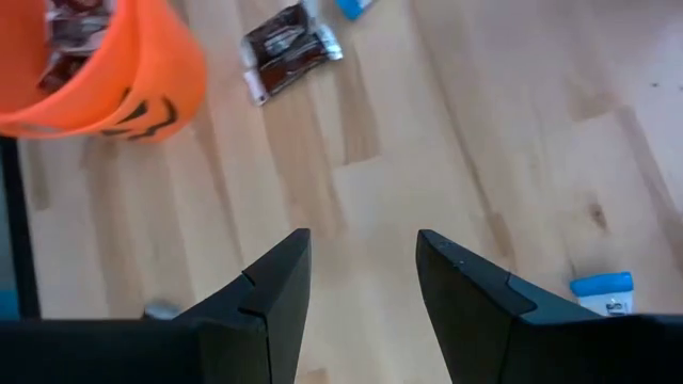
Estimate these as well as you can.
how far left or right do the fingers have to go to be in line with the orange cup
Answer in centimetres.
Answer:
Probably 14 cm to the left.
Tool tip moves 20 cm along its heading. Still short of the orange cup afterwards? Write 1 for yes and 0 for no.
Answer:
0
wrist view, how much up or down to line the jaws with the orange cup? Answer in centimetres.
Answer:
Moving 3 cm up aligns it.
